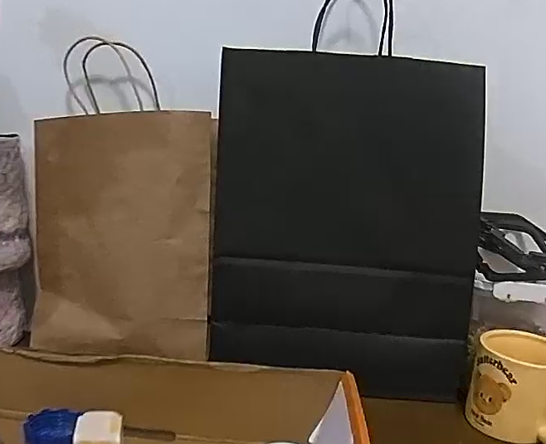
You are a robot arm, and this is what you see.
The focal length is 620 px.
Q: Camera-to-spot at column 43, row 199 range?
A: Roughly 25.8 in.
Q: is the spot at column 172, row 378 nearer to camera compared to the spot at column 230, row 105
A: Yes.
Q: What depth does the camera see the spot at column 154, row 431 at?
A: Roughly 18.7 in.
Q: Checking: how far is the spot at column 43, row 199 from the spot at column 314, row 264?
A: Roughly 12.2 in.
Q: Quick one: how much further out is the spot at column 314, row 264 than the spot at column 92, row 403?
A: Roughly 4.1 in.
